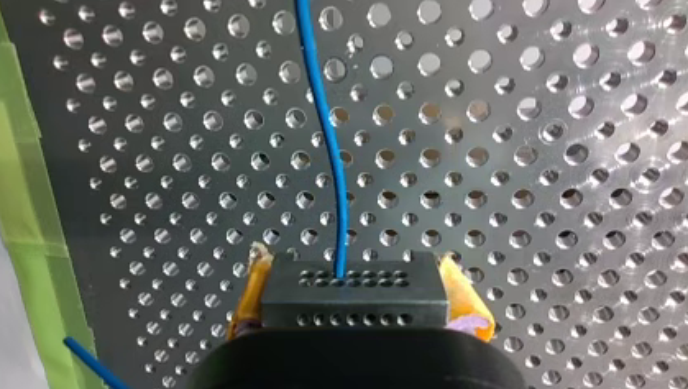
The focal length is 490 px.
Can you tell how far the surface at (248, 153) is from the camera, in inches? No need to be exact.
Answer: Approximately 9 inches.
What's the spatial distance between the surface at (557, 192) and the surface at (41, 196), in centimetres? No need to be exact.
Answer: Approximately 26 centimetres.
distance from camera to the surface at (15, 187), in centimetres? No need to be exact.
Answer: Approximately 27 centimetres.
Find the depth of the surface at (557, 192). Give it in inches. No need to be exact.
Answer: Approximately 9 inches.
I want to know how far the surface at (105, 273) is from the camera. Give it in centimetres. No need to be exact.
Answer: Approximately 28 centimetres.
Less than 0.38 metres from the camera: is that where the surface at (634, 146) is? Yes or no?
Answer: Yes.
